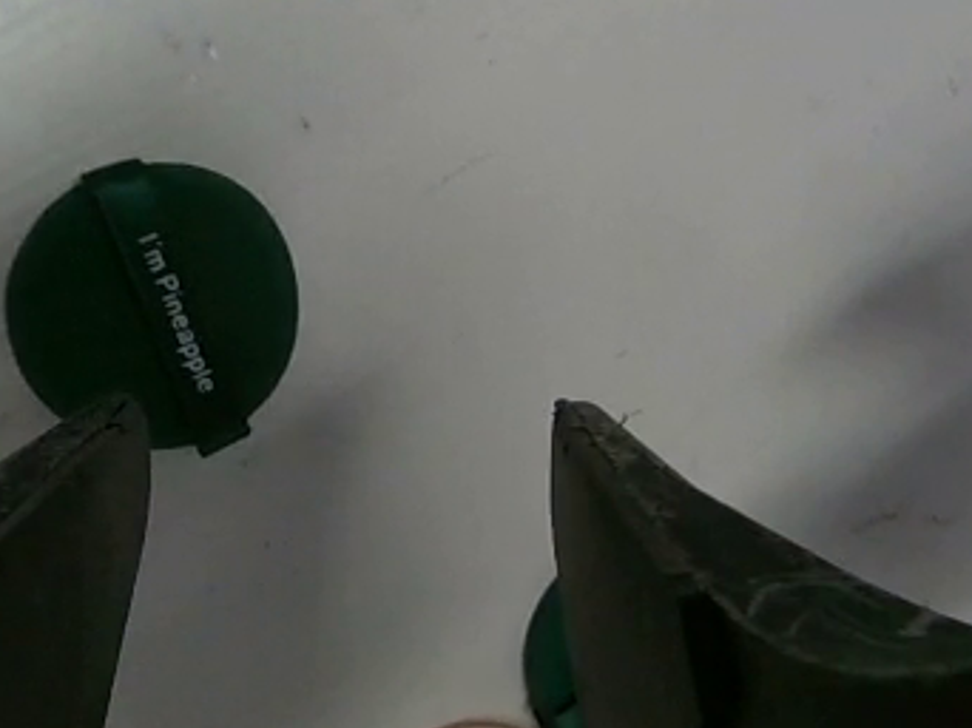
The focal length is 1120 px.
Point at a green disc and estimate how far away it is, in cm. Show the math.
Location: (152, 285)
Edge pixels: (18, 256), (295, 343)
Apparent span = √((295 - 18)² + (343 - 256)²) = 290 px
Real span ≈ 5.3 cm
Distance from the camera = focal length × real span / apparent span = 1120 × 5.3 / 290 = 20.5 cm
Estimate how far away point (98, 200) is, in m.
0.190
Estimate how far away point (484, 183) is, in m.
0.229
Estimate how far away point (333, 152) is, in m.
0.214
